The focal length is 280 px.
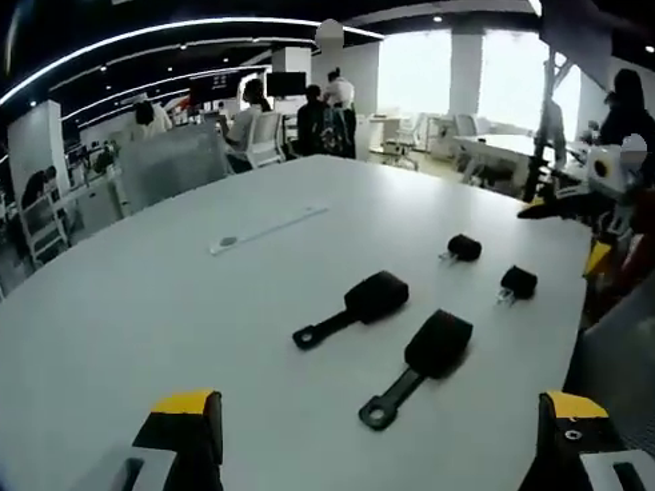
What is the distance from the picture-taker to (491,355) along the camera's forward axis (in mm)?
252

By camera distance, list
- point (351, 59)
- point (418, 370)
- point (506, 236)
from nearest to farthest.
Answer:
point (418, 370) < point (506, 236) < point (351, 59)

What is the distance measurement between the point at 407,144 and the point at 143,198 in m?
3.80

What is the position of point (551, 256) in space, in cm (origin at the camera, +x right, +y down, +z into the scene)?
(40.3, 1.6, 39.5)

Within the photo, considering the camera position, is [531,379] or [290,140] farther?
[290,140]

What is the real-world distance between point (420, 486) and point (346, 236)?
1.382 ft

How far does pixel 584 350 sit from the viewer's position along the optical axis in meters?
0.22

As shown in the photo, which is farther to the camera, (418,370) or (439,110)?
(439,110)

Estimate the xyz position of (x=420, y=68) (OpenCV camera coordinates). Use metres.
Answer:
(1.514, -3.208, 4.148)

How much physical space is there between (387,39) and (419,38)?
698 millimetres

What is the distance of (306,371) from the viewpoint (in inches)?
10.73

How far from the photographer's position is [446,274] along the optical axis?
1.278 ft

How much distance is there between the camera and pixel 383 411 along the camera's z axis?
219 millimetres

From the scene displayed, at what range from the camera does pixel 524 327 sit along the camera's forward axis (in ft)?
0.90

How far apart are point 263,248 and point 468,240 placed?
0.36m

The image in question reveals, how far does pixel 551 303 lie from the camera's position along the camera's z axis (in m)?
0.30

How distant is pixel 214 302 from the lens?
1.266ft

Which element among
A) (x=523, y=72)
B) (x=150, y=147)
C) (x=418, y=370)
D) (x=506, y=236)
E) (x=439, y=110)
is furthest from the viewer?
(x=439, y=110)

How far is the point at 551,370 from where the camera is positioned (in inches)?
8.37

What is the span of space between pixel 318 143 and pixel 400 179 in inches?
83.99

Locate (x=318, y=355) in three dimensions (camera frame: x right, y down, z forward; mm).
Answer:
(-13, 118, 289)

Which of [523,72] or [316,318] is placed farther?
[523,72]

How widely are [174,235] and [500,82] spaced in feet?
15.50
